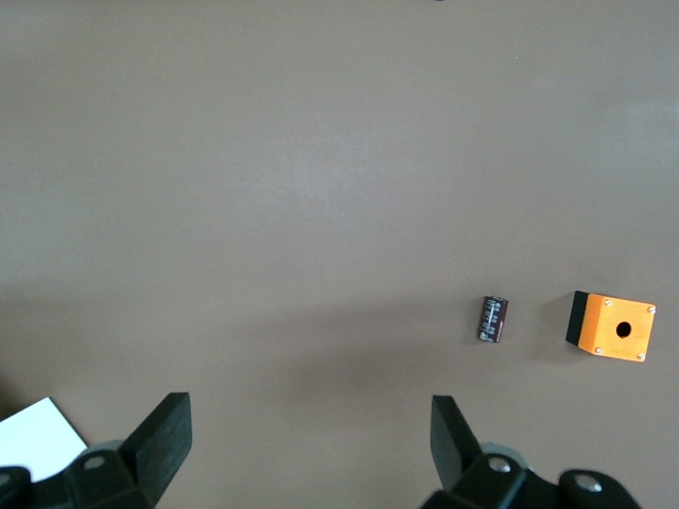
> Estimate the real-world distance between point [509, 375] and the orange box near [612, 326].
[a] 10.7 centimetres
[b] 15.2 centimetres
[c] 21.6 centimetres
[d] 7.5 centimetres
[b]
> I want to know how far the orange box near [612, 326] is from the camera.
[a] 16.5 centimetres
[b] 29.7 centimetres
[c] 53.6 centimetres
[c]
> Report the depth value at point [570, 44].
[a] 56.4 centimetres
[b] 27.0 centimetres
[c] 117.8 centimetres
[d] 12.9 centimetres
[a]
> what depth is point [294, 339] at
[a] 113.2 centimetres
[b] 30.6 centimetres
[c] 58.8 centimetres
[d] 217.9 centimetres
[c]
> Camera-to-point [509, 375] range?
[a] 29.6 centimetres
[b] 59.7 centimetres
[c] 120.4 centimetres
[b]
> From this vantage point, how far off is point [454, 198]?
[a] 29.1 centimetres
[b] 41.0 centimetres
[c] 57.7 centimetres
[d] 20.7 centimetres
[c]
